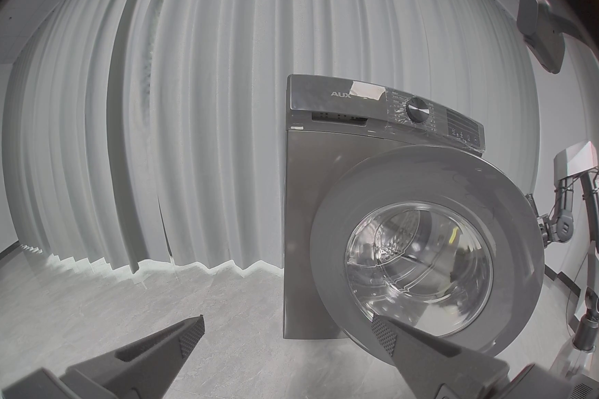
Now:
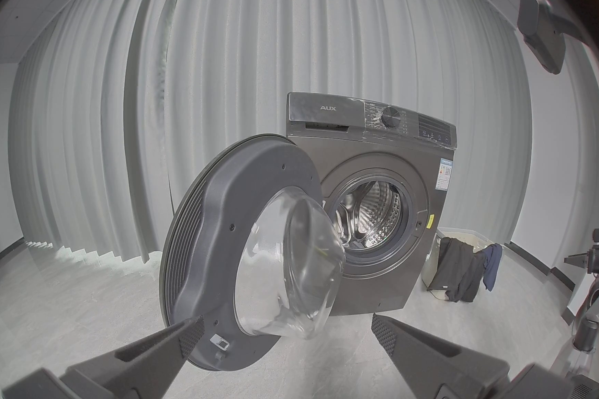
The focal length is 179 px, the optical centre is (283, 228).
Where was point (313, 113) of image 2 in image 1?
[321, 100]
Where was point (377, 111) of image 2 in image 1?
[401, 102]
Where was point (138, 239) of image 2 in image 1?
[125, 248]
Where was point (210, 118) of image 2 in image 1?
[201, 114]
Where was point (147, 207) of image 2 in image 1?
[134, 213]
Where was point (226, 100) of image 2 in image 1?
[218, 94]
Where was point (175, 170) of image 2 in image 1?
[163, 173]
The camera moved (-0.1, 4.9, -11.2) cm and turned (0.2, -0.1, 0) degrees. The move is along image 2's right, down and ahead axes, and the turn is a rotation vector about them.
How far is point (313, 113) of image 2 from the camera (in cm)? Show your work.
Same point in image 1: (321, 100)
Lens distortion: too large to triangulate
Estimated depth ≈ 42.5 cm
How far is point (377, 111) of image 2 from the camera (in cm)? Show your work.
Same point in image 1: (401, 102)
Lens distortion: too large to triangulate
Estimated depth ≈ 41.7 cm
